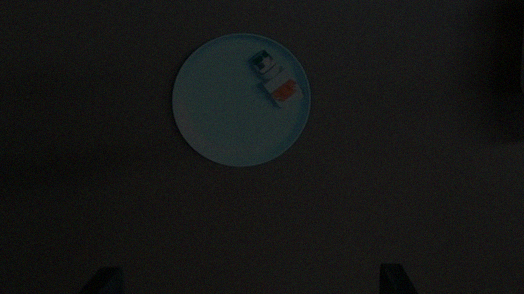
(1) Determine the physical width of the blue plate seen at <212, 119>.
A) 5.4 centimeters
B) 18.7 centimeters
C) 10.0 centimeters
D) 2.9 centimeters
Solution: B)
